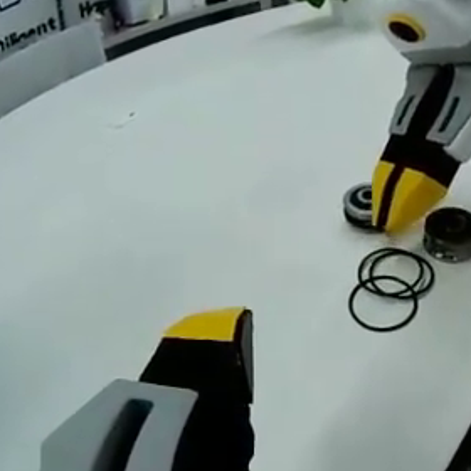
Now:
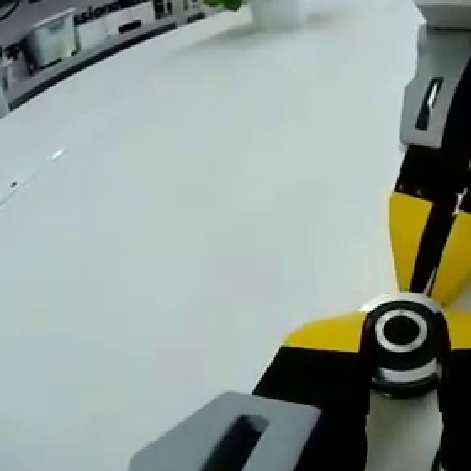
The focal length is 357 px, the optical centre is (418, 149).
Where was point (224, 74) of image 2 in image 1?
[304, 60]
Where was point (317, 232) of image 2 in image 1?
[346, 159]
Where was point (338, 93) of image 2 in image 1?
[384, 85]
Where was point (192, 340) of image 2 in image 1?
[264, 198]
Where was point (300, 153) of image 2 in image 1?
[348, 119]
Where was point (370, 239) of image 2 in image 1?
hidden
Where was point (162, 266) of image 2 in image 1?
[252, 165]
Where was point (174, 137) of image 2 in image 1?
[265, 98]
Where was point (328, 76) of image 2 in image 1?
[381, 72]
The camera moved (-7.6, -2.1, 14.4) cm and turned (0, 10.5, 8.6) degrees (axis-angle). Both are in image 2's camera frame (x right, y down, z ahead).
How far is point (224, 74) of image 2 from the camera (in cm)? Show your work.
In image 1: (304, 60)
Lens distortion: too large to triangulate
Estimated depth ≈ 45.5 cm
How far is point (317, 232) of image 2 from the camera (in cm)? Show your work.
In image 1: (346, 159)
Lens distortion: too large to triangulate
Estimated depth ≈ 19.4 cm
